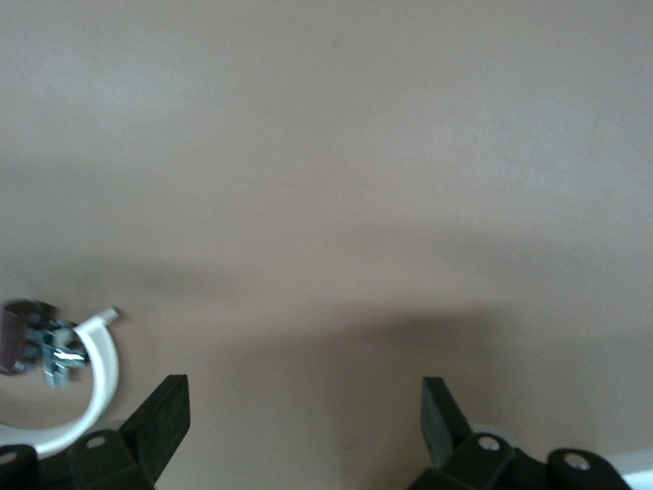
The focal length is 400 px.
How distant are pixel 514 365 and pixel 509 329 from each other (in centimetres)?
4.2

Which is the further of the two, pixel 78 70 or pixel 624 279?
pixel 624 279

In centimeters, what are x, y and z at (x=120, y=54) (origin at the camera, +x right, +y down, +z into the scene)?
(-16.8, -15.7, 31.6)

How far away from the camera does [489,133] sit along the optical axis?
0.35 metres

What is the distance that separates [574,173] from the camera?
362mm

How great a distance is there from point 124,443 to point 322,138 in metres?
0.28

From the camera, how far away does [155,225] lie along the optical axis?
13.67 inches

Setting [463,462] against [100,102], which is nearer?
[463,462]

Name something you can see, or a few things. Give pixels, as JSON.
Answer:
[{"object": "white ring", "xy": [98, 358]}]

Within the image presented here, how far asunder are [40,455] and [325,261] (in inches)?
12.94

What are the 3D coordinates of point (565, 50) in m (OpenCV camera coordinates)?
(0.204, -0.172, 0.338)

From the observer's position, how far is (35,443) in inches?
14.55

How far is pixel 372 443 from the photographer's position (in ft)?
1.35

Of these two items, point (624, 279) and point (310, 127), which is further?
point (624, 279)

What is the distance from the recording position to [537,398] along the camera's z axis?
41.3cm

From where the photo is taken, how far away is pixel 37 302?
35.4 cm

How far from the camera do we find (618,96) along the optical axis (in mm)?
350

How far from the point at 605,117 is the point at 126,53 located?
41.6 centimetres
